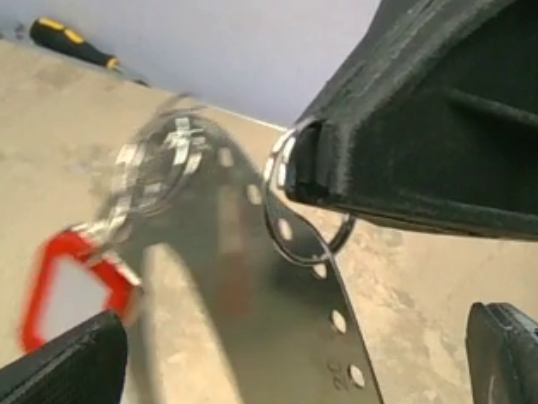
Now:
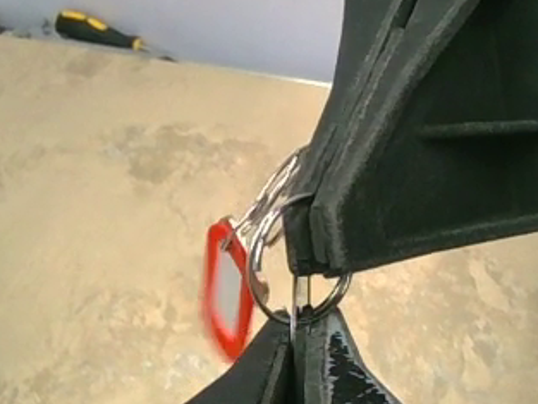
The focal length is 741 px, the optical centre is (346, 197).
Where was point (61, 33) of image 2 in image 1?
[34, 40]
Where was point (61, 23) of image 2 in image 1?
[36, 29]
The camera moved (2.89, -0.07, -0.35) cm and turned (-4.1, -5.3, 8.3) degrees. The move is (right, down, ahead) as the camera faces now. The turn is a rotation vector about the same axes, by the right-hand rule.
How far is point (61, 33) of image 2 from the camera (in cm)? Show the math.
Match in image 1: (34, 40)
Lens distortion: small
Corrected for the turn = (34, 40) rotated by (4.1, 5.3, -8.3) degrees = (85, 32)
Shift in x = 85 − 61 = 24 px
Pixels from centre = 85 − 346 = -261 px
Depth = (focal length × move right − pixels from centre × move ahead) / shift = (741 × 2.89 − (-261) × (-0.35)) / 24 = (2141.49 − 91.35) / 24 = 2050.14 / 24 = 85.4 cm
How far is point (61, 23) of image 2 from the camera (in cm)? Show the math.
Match in image 1: (36, 29)
Lens distortion: small
Corrected for the turn = (36, 29) rotated by (4.1, 5.3, -8.3) degrees = (85, 21)
Shift in x = 85 − 61 = 24 px
Pixels from centre = 85 − 346 = -261 px
Depth = (focal length × move right − pixels from centre × move ahead) / shift = (741 × 2.89 − (-261) × (-0.35)) / 24 = (2141.49 − 91.35) / 24 = 2050.14 / 24 = 85.4 cm
